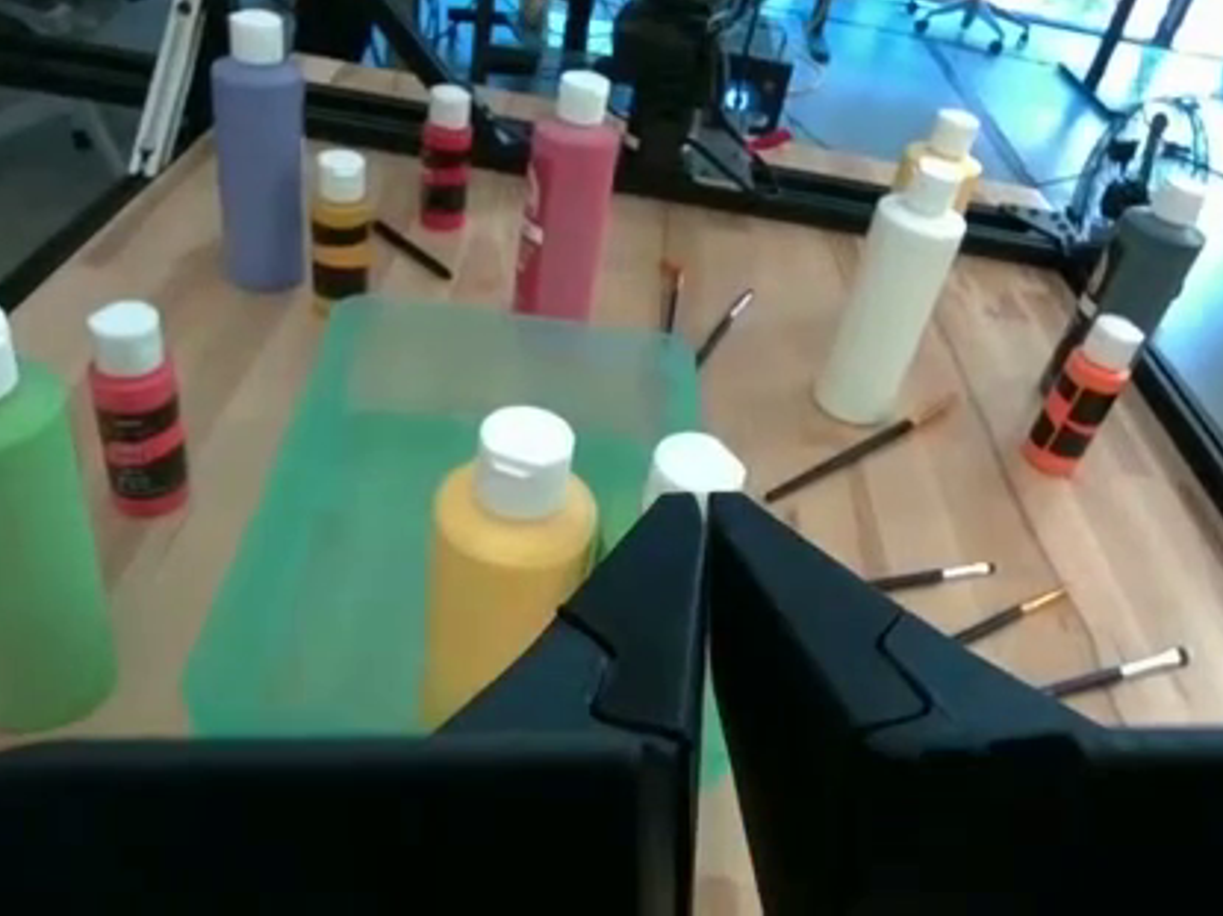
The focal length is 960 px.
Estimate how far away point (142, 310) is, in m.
0.39
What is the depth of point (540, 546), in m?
0.28
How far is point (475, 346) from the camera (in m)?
0.51
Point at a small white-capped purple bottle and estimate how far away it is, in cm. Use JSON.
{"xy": [254, 78], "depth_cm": 52.1}
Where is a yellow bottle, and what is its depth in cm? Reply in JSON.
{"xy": [953, 131], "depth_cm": 59.6}
